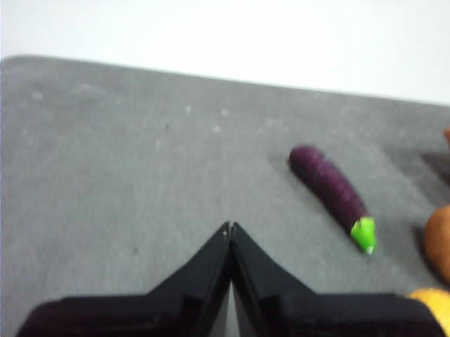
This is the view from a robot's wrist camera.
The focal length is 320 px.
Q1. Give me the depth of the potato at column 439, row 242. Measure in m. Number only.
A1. 0.301

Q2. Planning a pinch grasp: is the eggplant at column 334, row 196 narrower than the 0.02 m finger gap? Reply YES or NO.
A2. NO

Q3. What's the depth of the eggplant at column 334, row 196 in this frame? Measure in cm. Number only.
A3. 35.7

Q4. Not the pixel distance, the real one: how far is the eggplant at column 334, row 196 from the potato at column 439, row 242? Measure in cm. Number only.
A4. 10.5

